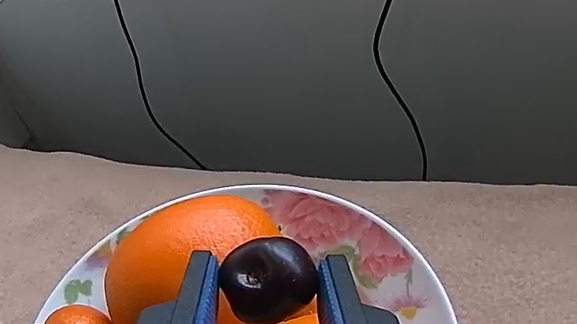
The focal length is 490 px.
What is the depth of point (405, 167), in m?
0.415
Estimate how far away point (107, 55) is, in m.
0.448
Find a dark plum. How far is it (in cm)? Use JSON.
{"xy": [266, 281], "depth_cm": 11.0}
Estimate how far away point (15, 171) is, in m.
0.343
